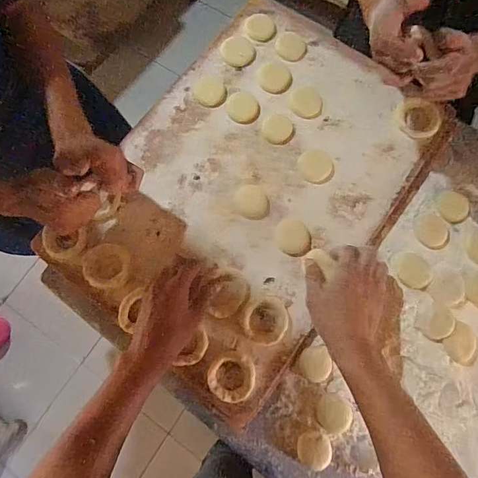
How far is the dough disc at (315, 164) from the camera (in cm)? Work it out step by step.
Endpoints: (297, 167), (334, 167)
True size ≈ 5.9 cm
Size in the image = 334 − 297 = 37 px
Focal length ≈ 390 px
Depth = focal length × true size ÷ size in the image = 390 × 5.9 ÷ 37 = 62.2 cm
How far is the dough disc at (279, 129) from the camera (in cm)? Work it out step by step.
Endpoints: (261, 129), (294, 129)
True size ≈ 5.5 cm
Size in the image = 294 − 261 = 33 px
Depth = focal length × true size ÷ size in the image = 390 × 5.5 ÷ 33 = 65.0 cm
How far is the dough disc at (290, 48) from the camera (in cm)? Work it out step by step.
Endpoints: (274, 46), (307, 46)
True size ≈ 5.7 cm
Size in the image = 307 − 274 = 33 px
Depth = focal length × true size ÷ size in the image = 390 × 5.7 ÷ 33 = 67.4 cm
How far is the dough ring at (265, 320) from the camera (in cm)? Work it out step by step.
Endpoints: (266, 295), (266, 345)
True size ≈ 7.3 cm
Size in the image = 345 − 295 = 50 px
Depth = focal length × true size ÷ size in the image = 390 × 7.3 ÷ 50 = 56.9 cm
